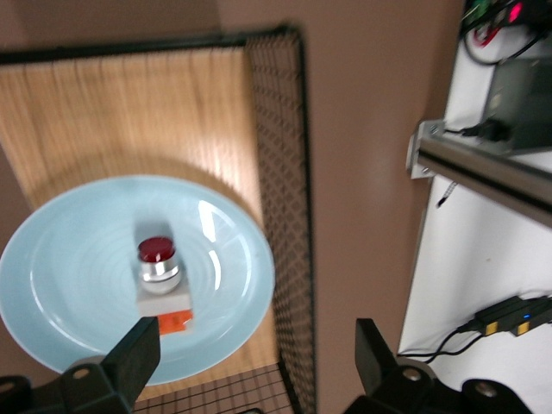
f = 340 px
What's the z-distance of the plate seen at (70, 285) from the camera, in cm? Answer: It's roughly 23.8 centimeters from the lens.
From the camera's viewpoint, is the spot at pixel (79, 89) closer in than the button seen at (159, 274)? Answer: Yep.
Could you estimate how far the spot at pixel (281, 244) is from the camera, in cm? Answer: I'd estimate 22.9 centimeters.
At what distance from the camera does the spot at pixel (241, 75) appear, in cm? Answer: 21.1 centimeters, roughly.
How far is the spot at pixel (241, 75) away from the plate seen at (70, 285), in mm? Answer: Close to 191 millimeters.
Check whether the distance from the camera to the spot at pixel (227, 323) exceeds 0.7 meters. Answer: Nope.
